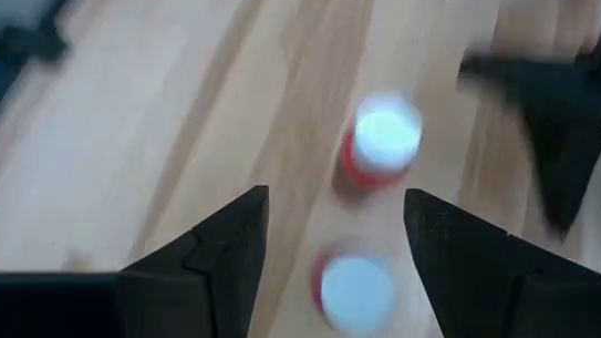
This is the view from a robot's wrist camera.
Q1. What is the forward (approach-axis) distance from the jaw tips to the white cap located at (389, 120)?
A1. 4.7 cm

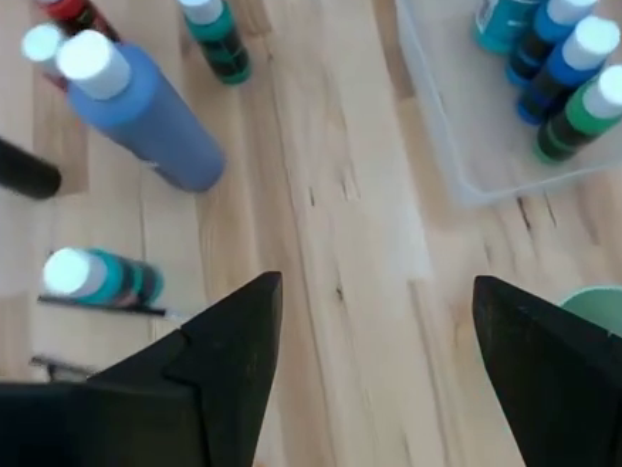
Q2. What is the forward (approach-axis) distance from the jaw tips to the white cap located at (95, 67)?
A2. 13.6 cm

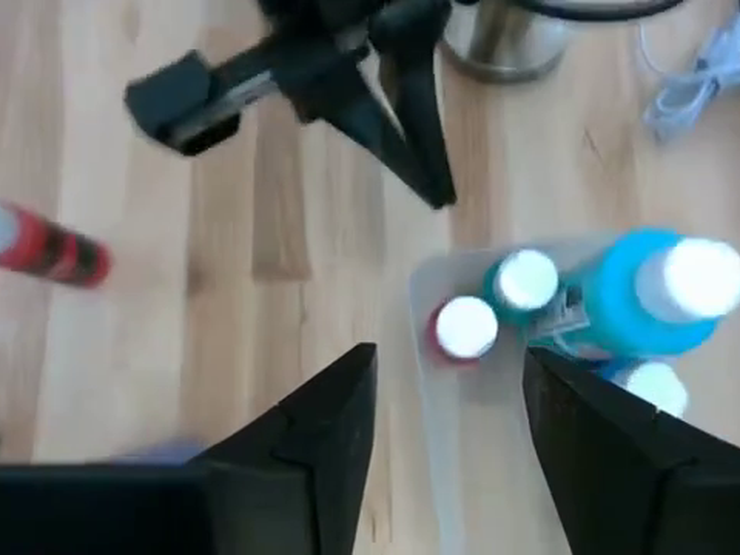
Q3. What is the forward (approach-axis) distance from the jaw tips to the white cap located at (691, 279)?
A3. 5.6 cm

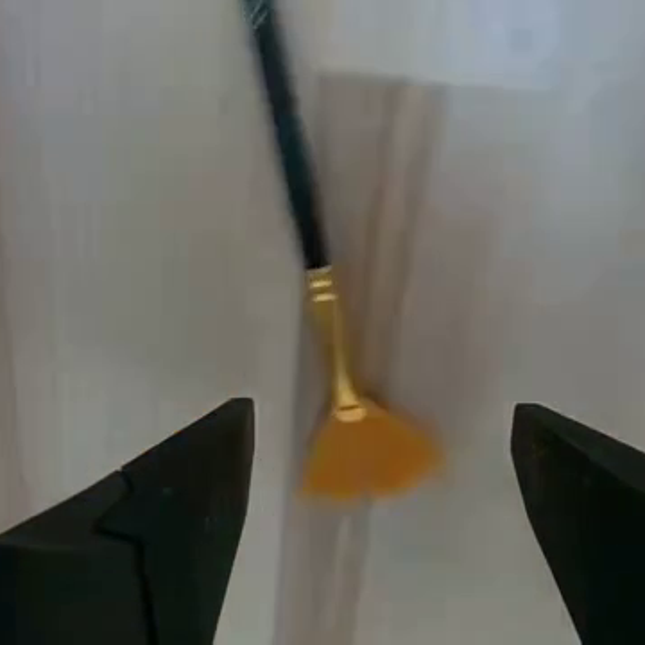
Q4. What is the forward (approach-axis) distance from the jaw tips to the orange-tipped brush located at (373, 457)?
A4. 1.5 cm

